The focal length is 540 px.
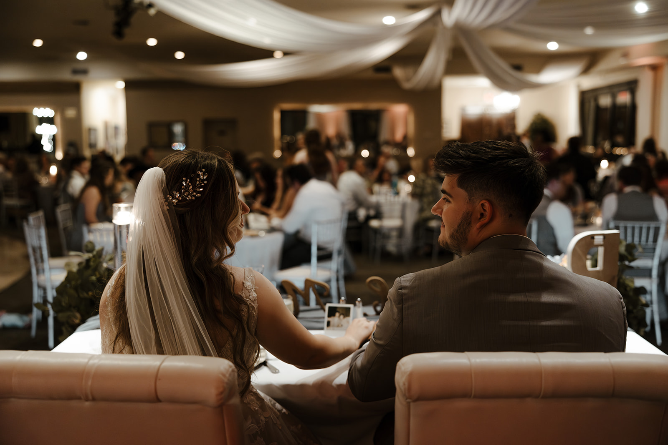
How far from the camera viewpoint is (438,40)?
5.86 meters

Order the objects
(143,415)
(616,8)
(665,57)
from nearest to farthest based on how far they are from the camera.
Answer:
(143,415) < (616,8) < (665,57)

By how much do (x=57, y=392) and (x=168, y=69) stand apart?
6.96 meters

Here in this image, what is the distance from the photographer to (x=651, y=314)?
13.6 ft

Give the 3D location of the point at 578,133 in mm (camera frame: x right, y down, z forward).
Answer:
(5655, -2070, 12609)

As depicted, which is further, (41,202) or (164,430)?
(41,202)

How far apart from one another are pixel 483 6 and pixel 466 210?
11.6 feet

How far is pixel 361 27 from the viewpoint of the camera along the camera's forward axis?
16.4ft

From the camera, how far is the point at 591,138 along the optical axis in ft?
38.9

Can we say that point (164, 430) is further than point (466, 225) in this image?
No

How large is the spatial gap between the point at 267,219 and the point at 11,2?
15.7 feet

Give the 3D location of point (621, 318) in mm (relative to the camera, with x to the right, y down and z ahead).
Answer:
(677, 227, 1282)

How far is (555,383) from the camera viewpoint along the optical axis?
3.31ft

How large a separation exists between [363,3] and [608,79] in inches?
245

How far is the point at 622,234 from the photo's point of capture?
4.18 meters

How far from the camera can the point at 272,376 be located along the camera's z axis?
163cm

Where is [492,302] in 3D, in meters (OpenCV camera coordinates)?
(0.35, 0.18, 1.21)

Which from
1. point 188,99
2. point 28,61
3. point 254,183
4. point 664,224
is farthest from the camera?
point 188,99

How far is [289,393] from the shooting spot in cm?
159

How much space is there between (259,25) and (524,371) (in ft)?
14.4

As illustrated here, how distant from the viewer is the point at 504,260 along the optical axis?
4.04ft

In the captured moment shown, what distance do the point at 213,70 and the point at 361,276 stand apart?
3282 millimetres

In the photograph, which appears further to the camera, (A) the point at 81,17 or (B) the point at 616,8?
(A) the point at 81,17
